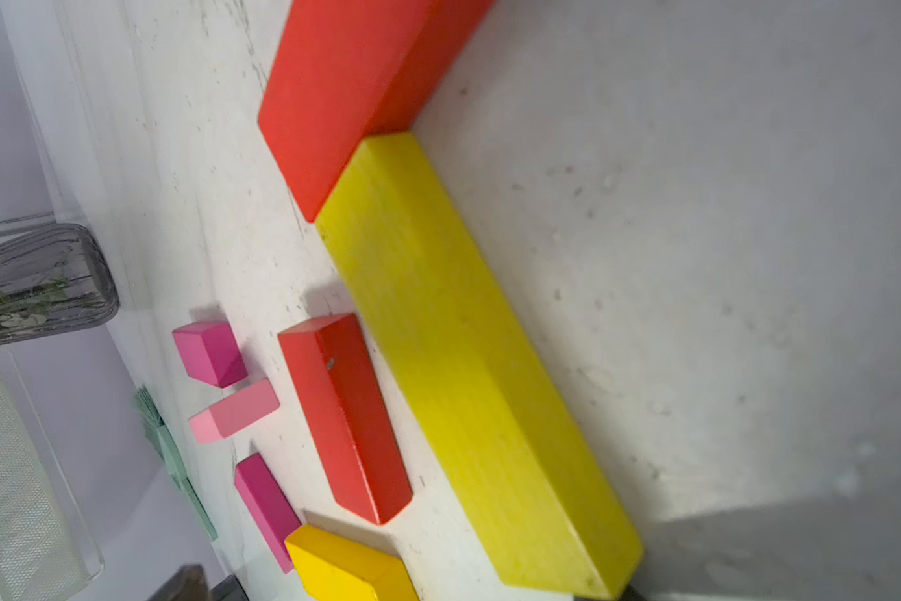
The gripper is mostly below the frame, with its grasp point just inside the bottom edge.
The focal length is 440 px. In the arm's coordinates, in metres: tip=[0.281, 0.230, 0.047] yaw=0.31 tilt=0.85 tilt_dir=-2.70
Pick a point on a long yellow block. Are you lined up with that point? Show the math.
Long yellow block: at (475, 373)
Spot straight below the gripper: (489, 497)
Offset right in the image ≈ 0.001 m
Offset up in the image ≈ 0.045 m
Image right, in the arm's axes = (cos(yaw), sin(yaw)) = (cos(0.31), sin(0.31)) = (0.952, 0.305)
Image up, in the arm's axes = (-sin(yaw), cos(yaw)) = (-0.305, 0.952)
Move = offset right × image right + offset up × image up = 0.001 × (0.952, 0.305) + 0.045 × (-0.305, 0.952) = (-0.013, 0.043) m
Target = tip + move = (0.281, 0.230) + (-0.013, 0.043) = (0.268, 0.273) m
Distance to move = √((-0.013)² + 0.043²) = 0.045 m
Lined up (within 0.02 m)? 0.045 ≥ 0.02, so no
